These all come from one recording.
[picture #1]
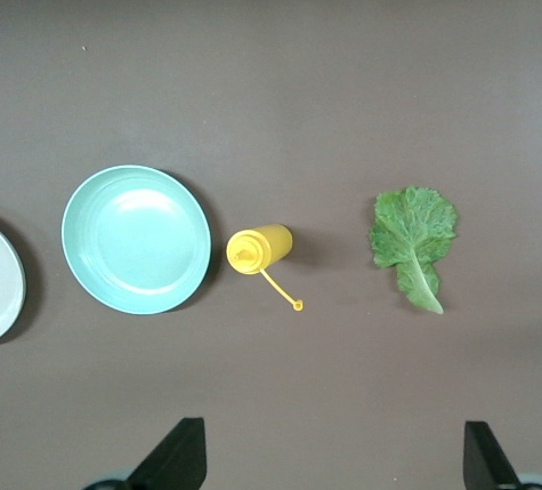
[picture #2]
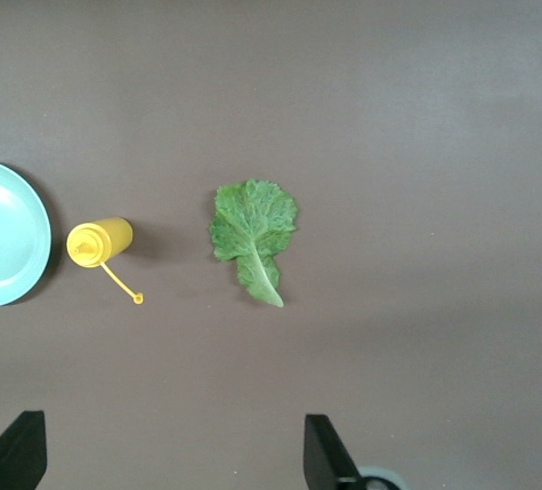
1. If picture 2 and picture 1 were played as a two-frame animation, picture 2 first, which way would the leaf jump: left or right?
Right.
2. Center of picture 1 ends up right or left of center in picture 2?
Left.
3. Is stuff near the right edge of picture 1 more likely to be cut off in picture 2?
No.
